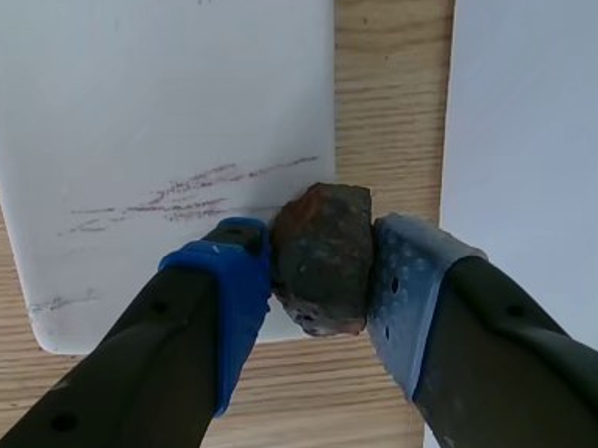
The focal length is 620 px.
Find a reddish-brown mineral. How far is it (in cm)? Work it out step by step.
Position in the image: (325, 244)
Edge pixels: (270, 259), (372, 259)
Span in pixels = 372 - 270 = 102 px
True span ≈ 2.1 cm
Depth = focal length * true span / span in pixels = 620 * 2.1 / 102 = 12.8 cm
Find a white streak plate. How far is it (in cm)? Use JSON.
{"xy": [150, 60], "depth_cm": 9.7}
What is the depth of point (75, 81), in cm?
9.8
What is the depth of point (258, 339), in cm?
14.4
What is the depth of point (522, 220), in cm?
13.0
